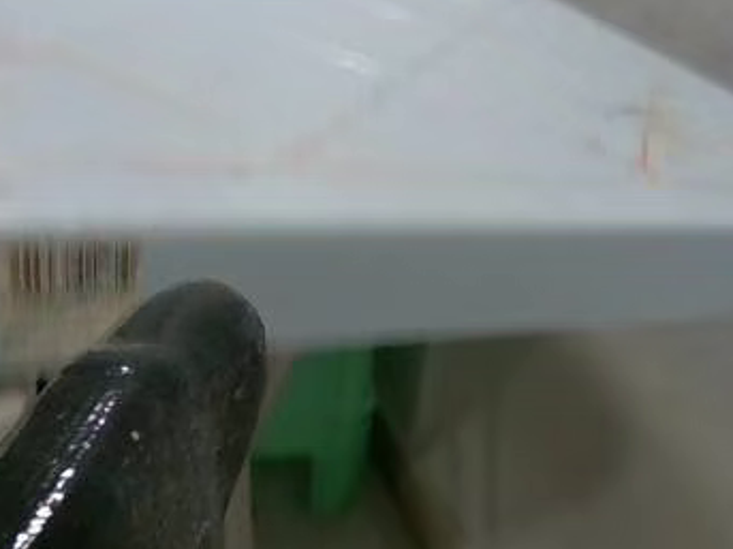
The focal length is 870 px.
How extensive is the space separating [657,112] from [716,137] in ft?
0.107

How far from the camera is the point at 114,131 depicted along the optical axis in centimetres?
26.1

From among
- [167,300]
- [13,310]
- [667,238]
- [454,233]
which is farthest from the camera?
[667,238]

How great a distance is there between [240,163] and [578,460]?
0.665m

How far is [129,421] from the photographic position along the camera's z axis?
2.82 inches

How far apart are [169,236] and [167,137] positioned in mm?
53

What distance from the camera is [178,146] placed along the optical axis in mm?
258

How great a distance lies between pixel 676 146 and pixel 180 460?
1.096ft

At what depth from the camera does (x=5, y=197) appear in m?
0.212

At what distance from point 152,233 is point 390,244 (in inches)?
2.60

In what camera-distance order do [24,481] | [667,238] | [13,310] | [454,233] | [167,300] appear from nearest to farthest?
[24,481]
[167,300]
[13,310]
[454,233]
[667,238]

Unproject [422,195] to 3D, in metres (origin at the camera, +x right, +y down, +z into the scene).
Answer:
(0.017, -0.024, 0.262)

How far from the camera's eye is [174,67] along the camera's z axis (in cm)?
32.5

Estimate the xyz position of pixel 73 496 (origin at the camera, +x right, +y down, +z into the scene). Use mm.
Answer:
(-21, 16, 65)

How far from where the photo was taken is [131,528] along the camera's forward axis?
2.72 inches

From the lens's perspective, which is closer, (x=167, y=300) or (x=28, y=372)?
(x=167, y=300)

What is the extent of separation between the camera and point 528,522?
90.3 cm

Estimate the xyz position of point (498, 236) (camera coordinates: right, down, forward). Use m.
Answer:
(0.041, -0.012, 0.262)

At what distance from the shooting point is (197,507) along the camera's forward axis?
0.083 metres

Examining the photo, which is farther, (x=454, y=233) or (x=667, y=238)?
(x=667, y=238)

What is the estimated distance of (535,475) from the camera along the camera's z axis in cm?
89.3

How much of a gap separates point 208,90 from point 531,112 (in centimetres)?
13.9

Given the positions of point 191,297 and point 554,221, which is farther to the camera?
point 554,221
